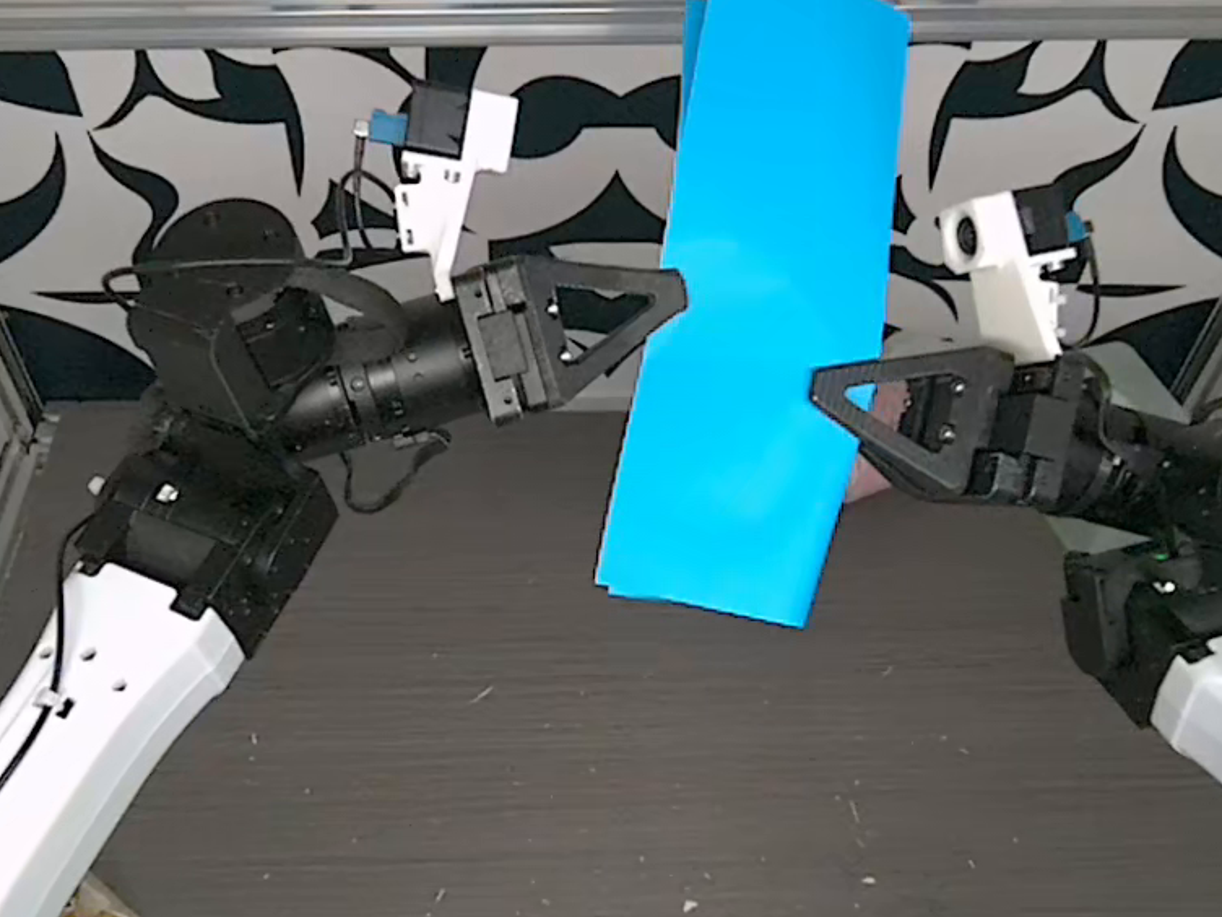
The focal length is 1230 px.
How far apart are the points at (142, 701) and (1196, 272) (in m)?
1.048
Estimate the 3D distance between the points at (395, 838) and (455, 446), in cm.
46.9
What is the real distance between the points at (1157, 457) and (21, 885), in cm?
50.0
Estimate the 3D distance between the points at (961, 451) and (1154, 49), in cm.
64.3
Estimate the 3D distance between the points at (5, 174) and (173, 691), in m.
0.758
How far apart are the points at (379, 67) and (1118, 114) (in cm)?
61.4
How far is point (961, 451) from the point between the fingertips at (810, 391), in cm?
7.1
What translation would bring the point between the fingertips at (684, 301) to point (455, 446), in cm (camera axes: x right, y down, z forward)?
-10.5, 6.5, 1.4
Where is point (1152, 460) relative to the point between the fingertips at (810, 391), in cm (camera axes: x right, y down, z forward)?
15.7, 3.0, 1.0
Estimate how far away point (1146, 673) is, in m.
0.571
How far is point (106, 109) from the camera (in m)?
1.016
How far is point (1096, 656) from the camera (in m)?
0.584
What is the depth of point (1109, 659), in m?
0.579
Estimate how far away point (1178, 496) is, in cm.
53.1
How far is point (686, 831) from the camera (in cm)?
94.9
